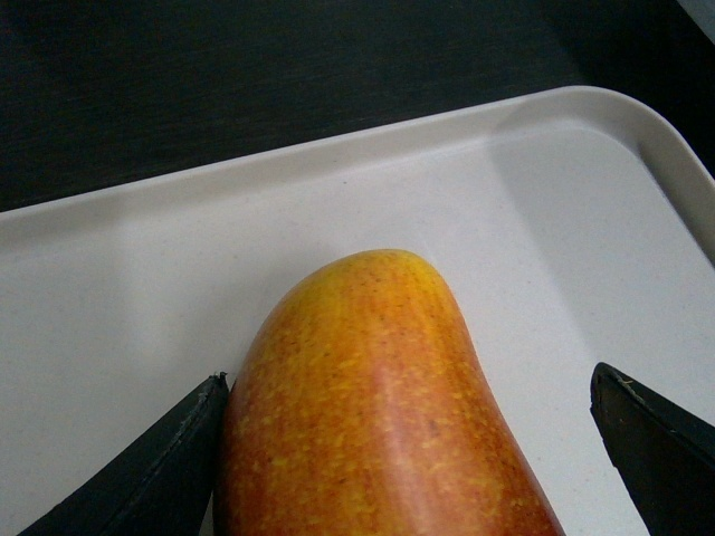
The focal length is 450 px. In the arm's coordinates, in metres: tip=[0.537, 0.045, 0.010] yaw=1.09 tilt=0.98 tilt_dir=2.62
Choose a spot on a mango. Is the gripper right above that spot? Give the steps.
Mango: at (381, 413)
Going straight down, the gripper lands at: (407, 379)
Offset right in the picture ≈ -0.008 m
Offset up in the picture ≈ -0.011 m
Picture right, in the arm's axes = (cos(yaw), sin(yaw)) = (cos(1.09), sin(1.09)) = (0.462, 0.887)
Picture up, in the arm's axes = (-sin(yaw), cos(yaw)) = (-0.887, 0.462)
Move = offset right × picture right + offset up × picture up = -0.008 × (0.462, 0.887) + (-0.011) × (-0.887, 0.462) = (0.006, -0.012) m
Goal = tip + move = (0.537, 0.045) + (0.006, -0.012) = (0.543, 0.033) m
Distance to move = √(0.006² + (-0.012)²) = 0.013 m
Lined up (within 0.02 m)? 0.013 < 0.02, so yes
